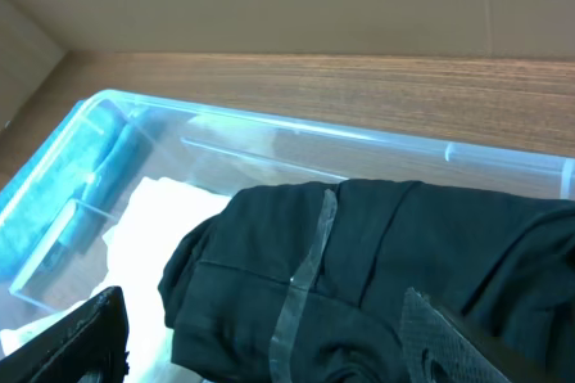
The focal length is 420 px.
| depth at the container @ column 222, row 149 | 308 mm. |
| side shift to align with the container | Left 40 mm. |
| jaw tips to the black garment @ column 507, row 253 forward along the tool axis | 44 mm. |
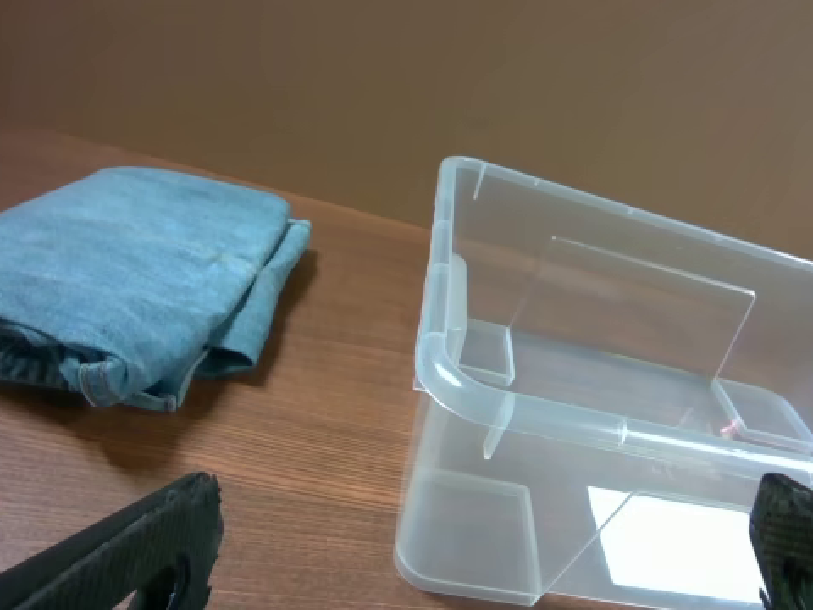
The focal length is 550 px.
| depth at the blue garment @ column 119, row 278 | 311 mm. |
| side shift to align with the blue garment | Left 212 mm. |
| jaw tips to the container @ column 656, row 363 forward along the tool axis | 356 mm. |
